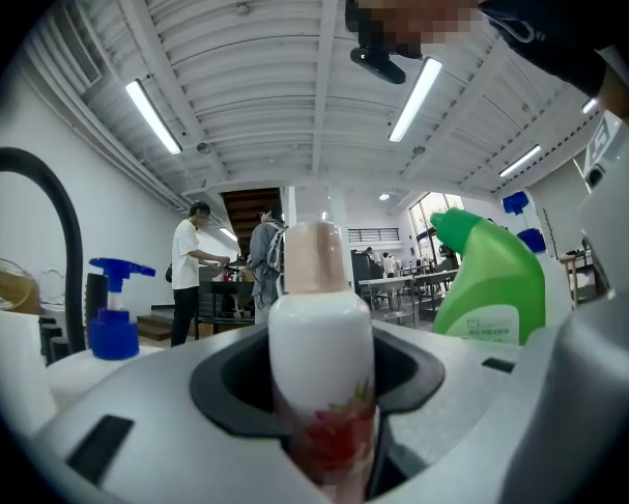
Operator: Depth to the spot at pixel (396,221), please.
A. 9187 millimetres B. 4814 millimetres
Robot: B
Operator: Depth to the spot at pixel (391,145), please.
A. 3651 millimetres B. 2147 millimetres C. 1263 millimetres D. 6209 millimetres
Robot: B
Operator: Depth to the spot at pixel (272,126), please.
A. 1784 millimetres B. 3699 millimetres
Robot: A
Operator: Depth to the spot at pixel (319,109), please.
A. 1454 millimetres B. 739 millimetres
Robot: A
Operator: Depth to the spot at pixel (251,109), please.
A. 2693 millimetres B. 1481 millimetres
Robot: B
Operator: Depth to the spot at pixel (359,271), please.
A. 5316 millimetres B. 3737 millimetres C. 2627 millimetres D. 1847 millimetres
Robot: C
